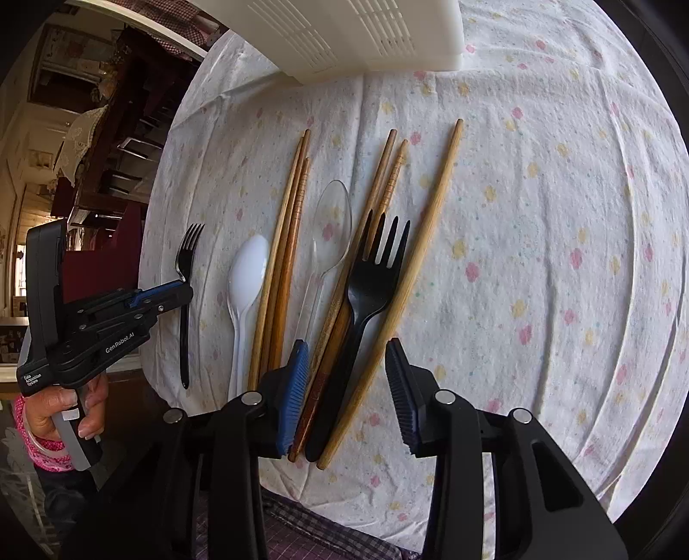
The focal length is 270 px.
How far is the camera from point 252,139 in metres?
0.195

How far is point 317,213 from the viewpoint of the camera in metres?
0.161

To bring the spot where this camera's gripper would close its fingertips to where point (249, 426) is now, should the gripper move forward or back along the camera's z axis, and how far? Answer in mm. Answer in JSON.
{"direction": "back", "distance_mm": 62}

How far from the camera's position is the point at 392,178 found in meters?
0.139

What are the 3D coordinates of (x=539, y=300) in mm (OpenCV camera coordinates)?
(98, 8, 105)

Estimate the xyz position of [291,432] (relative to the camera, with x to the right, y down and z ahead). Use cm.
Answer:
(-1.6, 4.7, 7.4)

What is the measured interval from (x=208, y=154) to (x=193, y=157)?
1.25 inches

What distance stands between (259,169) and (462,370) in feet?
0.647

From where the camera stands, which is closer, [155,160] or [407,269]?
[407,269]

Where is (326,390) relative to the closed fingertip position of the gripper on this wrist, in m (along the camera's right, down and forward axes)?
(-0.010, 0.026, 0.021)

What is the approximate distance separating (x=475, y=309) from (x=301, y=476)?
171 mm

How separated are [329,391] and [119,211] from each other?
1.776m

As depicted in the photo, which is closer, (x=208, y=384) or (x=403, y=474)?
(x=403, y=474)

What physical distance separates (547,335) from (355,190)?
5.28 inches

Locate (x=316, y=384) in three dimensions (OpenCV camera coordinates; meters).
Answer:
(-0.016, 0.060, 0.152)

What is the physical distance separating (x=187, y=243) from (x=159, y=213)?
0.355ft

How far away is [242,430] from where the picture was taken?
0.063 metres

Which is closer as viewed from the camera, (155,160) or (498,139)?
(498,139)

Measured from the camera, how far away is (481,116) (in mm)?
117

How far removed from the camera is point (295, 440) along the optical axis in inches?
6.29

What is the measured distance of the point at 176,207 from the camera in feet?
0.803

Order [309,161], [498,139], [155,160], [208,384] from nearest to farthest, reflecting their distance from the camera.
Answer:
[498,139] → [309,161] → [208,384] → [155,160]

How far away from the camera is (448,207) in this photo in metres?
0.127

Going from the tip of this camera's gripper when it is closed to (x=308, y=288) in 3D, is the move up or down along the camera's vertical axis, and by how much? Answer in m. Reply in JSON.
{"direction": "up", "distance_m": 0.034}

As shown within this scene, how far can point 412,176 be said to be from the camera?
136 mm

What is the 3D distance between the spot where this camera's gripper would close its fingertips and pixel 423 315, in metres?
0.046

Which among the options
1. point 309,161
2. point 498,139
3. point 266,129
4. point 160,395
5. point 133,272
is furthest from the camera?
point 133,272
